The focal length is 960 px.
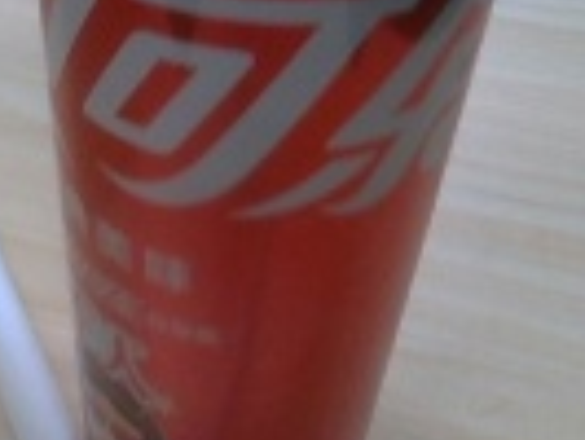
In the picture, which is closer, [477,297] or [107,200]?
[107,200]

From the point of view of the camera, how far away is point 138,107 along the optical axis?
0.109 metres

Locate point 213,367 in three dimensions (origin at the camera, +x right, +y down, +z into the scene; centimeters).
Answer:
(-1.2, 2.2, 13.9)

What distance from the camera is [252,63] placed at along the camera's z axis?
102mm

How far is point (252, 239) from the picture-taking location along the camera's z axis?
12.1cm

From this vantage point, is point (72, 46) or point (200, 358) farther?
point (200, 358)

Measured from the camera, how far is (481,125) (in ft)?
0.943

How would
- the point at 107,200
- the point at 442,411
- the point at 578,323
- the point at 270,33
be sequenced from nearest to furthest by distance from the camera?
the point at 270,33
the point at 107,200
the point at 442,411
the point at 578,323

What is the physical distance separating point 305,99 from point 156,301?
0.041m

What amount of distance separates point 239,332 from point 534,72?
7.98 inches

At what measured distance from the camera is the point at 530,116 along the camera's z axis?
293 mm

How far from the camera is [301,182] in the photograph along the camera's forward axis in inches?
4.52

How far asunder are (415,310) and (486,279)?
22 millimetres

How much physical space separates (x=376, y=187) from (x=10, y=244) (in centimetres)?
14.0

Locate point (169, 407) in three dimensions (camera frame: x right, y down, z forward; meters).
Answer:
(-0.020, 0.030, 0.148)

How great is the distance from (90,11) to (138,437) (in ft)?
0.264

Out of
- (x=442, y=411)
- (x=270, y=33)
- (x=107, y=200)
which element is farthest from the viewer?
(x=442, y=411)

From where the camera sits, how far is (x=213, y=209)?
0.117 m

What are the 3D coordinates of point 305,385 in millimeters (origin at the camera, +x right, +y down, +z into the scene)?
(2, 25, 147)

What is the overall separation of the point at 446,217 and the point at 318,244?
0.139 meters

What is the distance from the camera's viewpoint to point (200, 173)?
0.114m

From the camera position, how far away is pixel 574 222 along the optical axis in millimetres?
262

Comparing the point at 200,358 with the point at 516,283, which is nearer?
the point at 200,358
